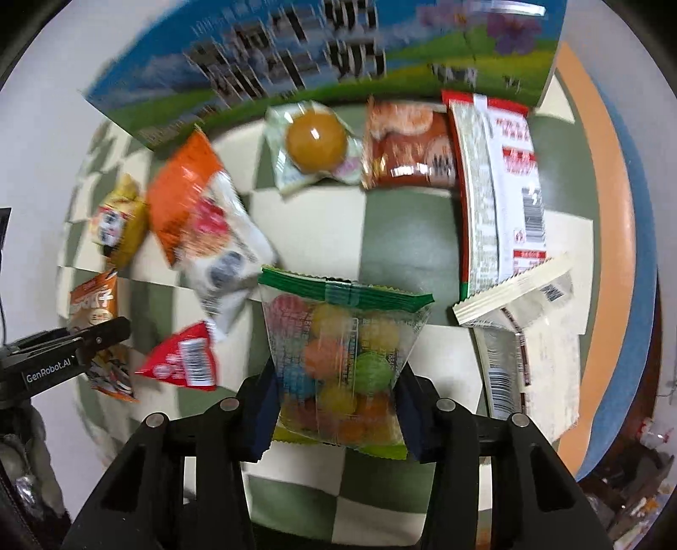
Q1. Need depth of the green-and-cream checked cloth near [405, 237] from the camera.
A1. About 5.2 inches.

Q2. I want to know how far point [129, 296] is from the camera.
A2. About 7.7 inches.

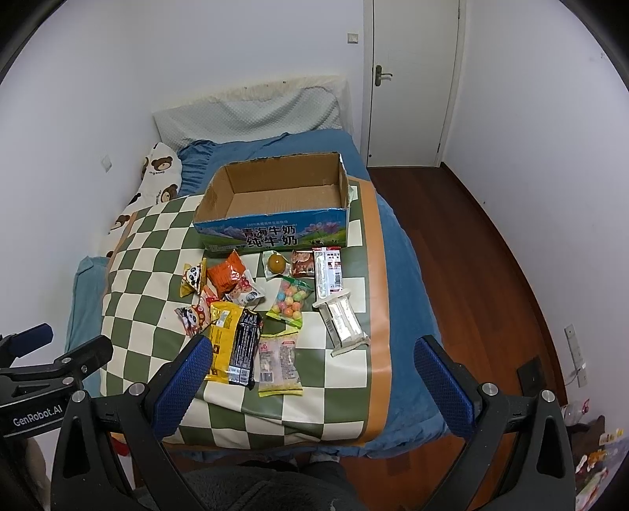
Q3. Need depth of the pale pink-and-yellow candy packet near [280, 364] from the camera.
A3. About 16.0 inches.

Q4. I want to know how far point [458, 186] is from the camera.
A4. About 75.8 inches.

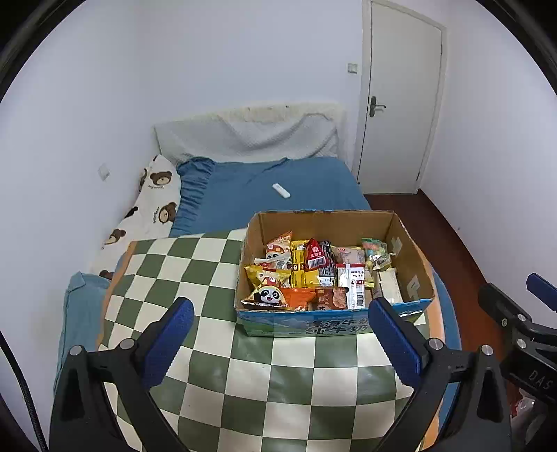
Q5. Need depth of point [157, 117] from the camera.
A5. About 50.6 inches.

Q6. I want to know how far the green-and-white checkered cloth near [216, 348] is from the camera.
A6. About 13.8 inches.

